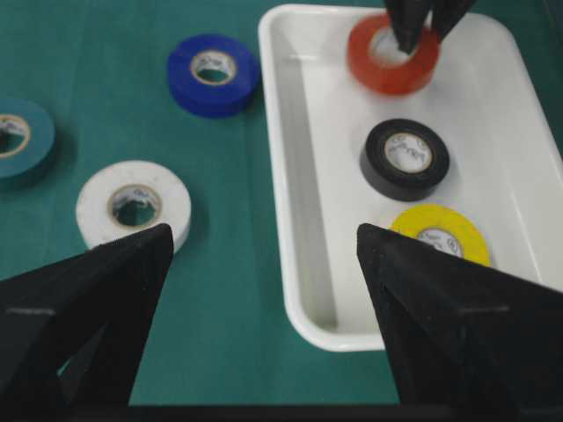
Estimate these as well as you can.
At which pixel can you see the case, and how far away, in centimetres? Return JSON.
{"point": [290, 176], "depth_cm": 42}

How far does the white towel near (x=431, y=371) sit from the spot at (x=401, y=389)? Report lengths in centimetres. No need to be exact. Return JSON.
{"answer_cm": null}

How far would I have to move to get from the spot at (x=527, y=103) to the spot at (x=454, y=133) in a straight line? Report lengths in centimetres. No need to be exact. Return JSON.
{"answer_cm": 6}

